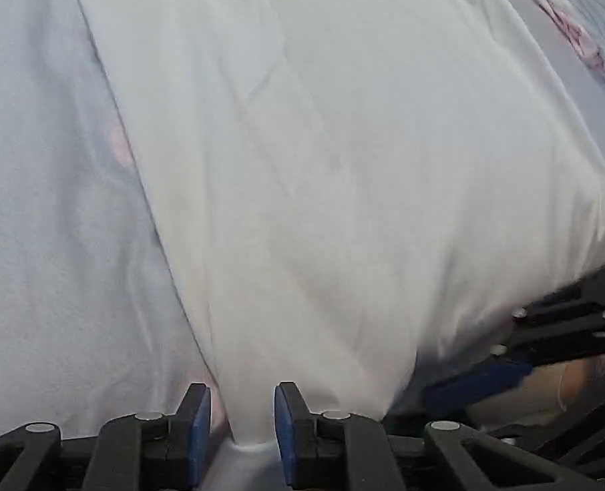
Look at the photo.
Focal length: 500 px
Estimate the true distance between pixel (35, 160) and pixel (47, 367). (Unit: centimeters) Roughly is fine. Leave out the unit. 9
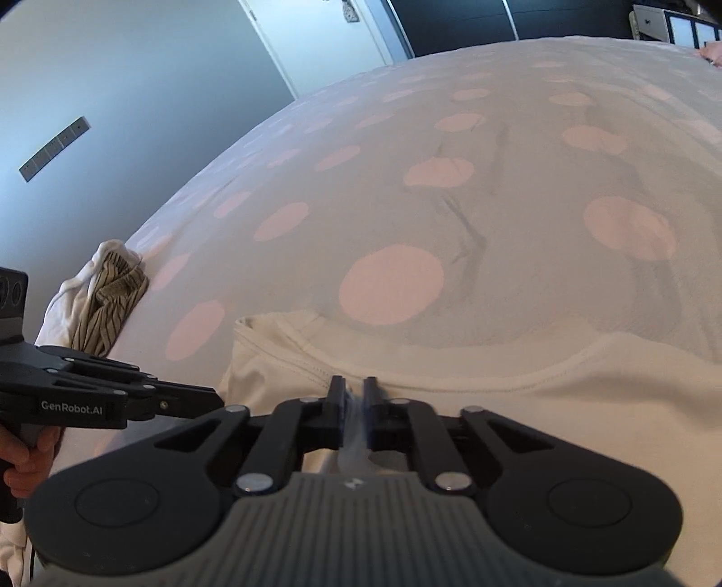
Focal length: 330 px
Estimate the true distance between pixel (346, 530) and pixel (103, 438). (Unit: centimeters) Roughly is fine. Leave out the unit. 31
